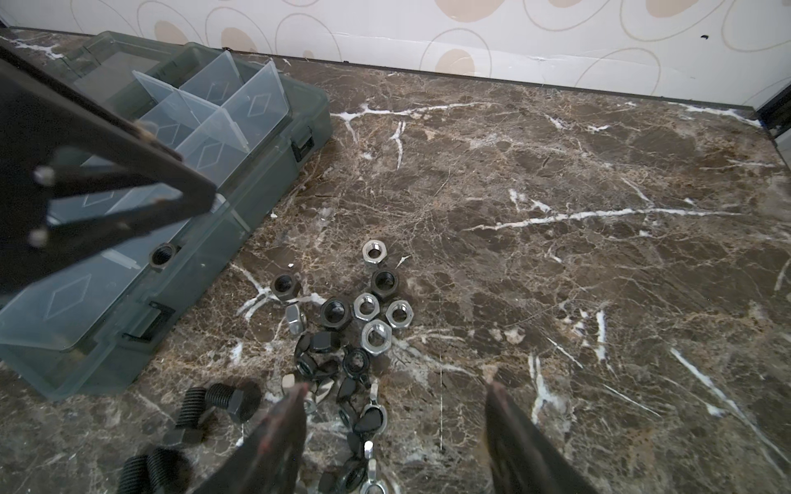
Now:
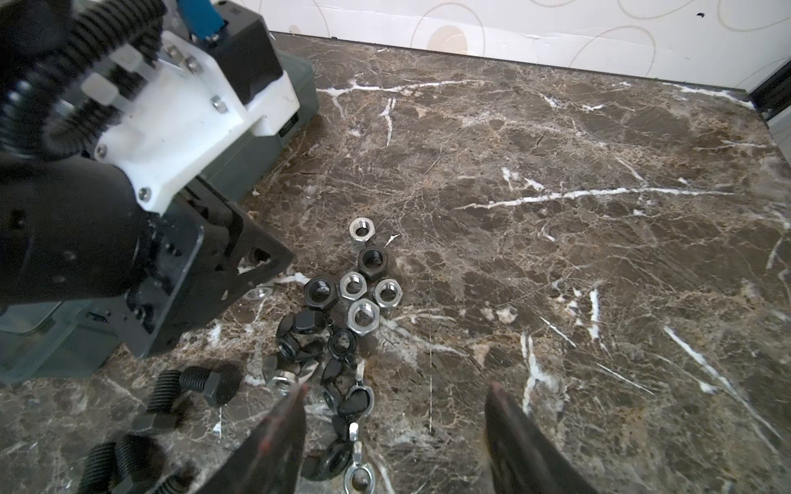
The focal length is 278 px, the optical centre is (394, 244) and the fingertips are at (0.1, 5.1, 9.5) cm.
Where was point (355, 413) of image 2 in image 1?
[369, 431]
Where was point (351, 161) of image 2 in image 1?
[363, 184]
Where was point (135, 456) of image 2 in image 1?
[165, 469]
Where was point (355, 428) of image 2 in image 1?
[370, 446]
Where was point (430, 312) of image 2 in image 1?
[440, 332]
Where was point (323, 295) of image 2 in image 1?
[338, 315]
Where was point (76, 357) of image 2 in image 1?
[112, 374]
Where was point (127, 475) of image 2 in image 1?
[159, 487]
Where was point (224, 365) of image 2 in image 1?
[246, 383]
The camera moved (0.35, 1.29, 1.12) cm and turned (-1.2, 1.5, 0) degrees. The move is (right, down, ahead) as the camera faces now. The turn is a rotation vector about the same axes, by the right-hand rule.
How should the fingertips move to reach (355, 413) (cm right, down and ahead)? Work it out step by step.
Same point in image 1: (369, 431)
Lens distortion: small, but non-square pixels can throw off triangulation
Depth by eye: about 17.9 cm
Right of the camera: about -2.5 cm
Down from the camera: about 10.1 cm
From the fingertips = (right, down, depth) - fingertips = (-2.5, 10.1, 17.9) - (0.1, 5.1, 9.5) = (-2.6, 5.0, 8.4) cm
Between the fingers? no
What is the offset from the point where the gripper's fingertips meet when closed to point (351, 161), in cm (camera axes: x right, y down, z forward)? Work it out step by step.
Same point in image 1: (363, 184)
Lens distortion: small, but non-square pixels can throw off triangulation
Depth by eye: about 28.2 cm
Right of the camera: about -4.3 cm
Down from the camera: about -7.9 cm
From the fingertips = (right, down, depth) - fingertips = (-4.3, -7.9, 28.2) - (0.1, 5.1, 9.5) = (-4.4, -13.0, 18.7) cm
Between the fingers? no
